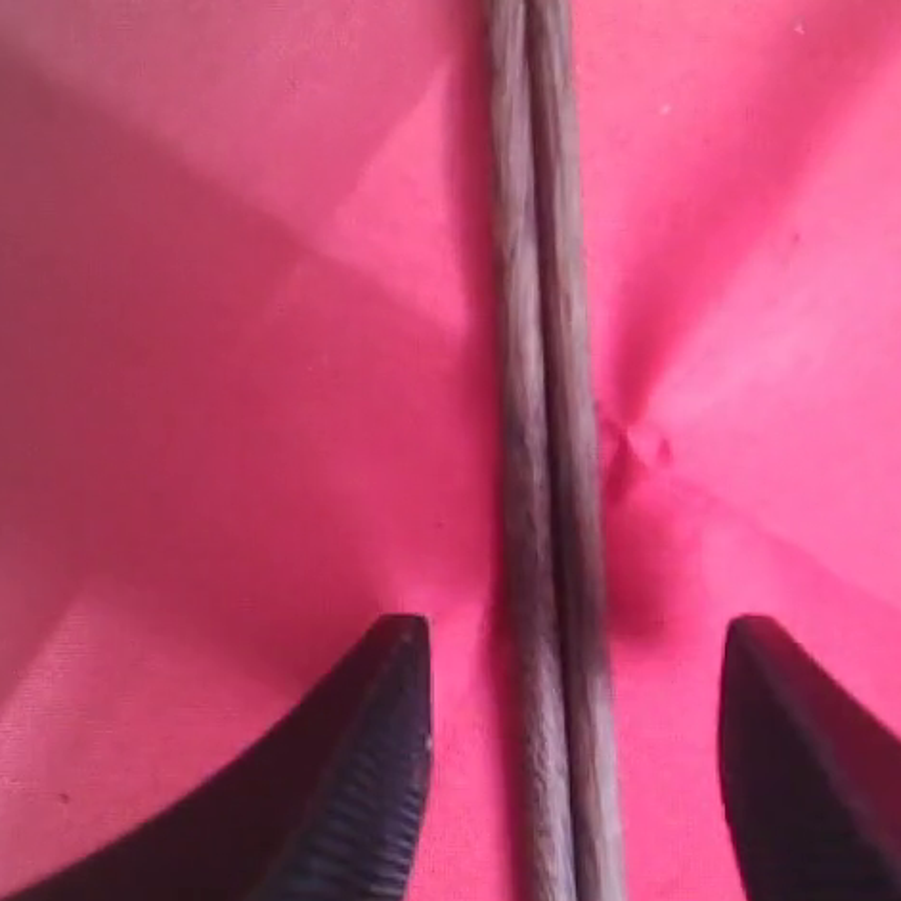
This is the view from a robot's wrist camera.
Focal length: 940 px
The distance between the lens and the red cloth at x=888, y=263 is 13 cm.
For the fingers to point right at the red cloth at x=888, y=263, the wrist-cam view says move up.
Compared with the jaws, the red cloth at x=888, y=263 is off to the right.
